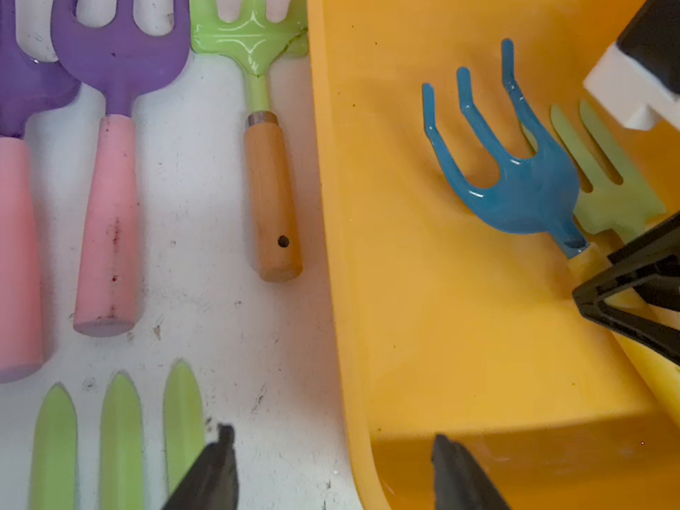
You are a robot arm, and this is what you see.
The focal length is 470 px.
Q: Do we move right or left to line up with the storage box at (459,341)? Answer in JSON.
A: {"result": "right"}
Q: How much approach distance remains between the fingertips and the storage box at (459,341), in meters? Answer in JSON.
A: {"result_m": 0.131}
